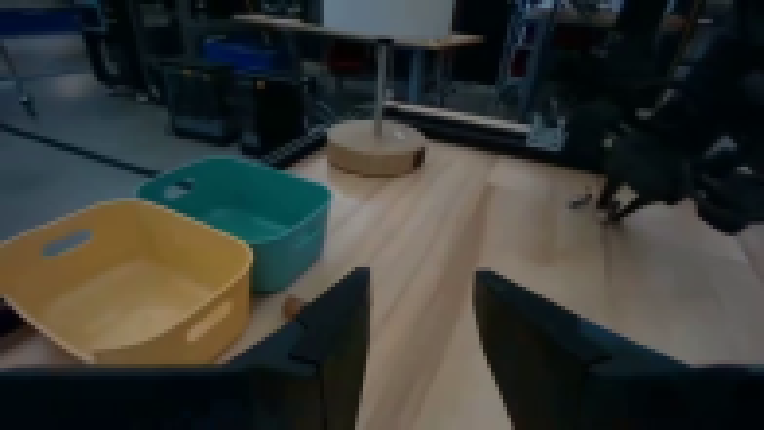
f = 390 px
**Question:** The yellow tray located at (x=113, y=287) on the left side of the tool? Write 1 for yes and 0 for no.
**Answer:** 1

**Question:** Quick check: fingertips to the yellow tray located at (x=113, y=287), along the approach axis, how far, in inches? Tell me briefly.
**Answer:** 6.7 inches forward.

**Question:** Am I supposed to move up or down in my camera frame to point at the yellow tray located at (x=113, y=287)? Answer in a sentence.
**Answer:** It has to go down to point at the yellow tray located at (x=113, y=287).

